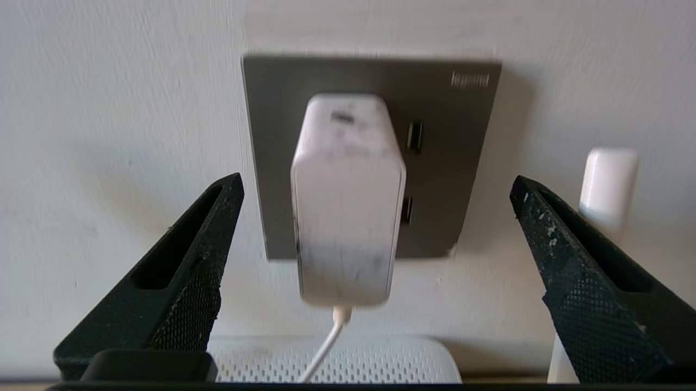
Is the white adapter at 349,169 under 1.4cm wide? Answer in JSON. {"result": false}
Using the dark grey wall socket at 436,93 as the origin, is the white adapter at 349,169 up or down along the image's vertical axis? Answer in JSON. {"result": "down"}
